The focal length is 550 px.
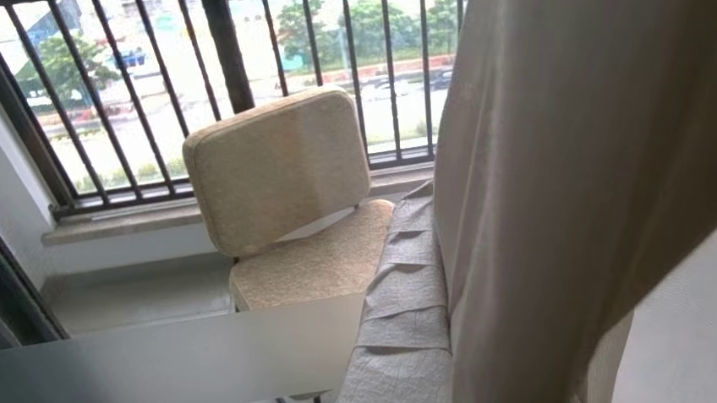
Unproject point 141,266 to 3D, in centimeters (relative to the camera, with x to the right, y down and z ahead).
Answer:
(-76.0, 23.7, 202.2)

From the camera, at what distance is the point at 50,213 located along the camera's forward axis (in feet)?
6.27

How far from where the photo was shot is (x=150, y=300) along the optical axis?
1.95m

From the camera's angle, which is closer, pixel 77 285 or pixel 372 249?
pixel 372 249

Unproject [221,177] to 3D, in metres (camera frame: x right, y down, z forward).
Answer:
(-0.337, -0.055, 1.439)

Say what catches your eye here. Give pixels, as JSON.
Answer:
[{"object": "beige drape", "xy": [570, 174]}]

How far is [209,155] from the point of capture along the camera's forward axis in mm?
1408

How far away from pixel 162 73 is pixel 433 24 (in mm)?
825

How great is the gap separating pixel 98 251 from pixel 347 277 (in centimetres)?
101.6

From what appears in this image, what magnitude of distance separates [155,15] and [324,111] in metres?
0.56

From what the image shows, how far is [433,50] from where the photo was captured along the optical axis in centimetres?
173.5

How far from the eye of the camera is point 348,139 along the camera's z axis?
1584 mm

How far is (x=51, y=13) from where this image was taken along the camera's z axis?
159.9 centimetres

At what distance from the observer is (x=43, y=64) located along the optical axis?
66.09 inches

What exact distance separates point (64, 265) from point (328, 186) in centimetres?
105.3

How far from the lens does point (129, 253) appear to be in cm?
198.6
